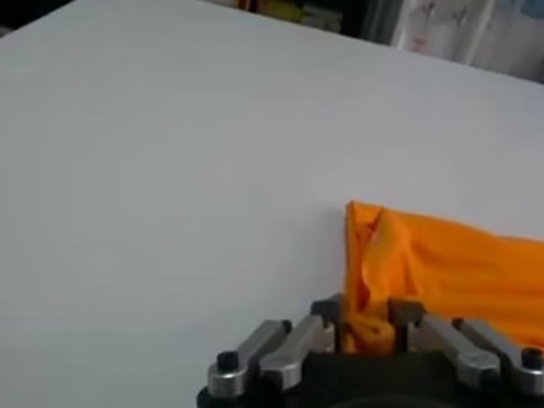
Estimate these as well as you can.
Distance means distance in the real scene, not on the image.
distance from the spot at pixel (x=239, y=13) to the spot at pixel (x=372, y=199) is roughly 39.0 centimeters
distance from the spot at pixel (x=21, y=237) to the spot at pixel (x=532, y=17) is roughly 198.8 centimeters
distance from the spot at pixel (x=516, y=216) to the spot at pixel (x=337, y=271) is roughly 16.8 centimeters
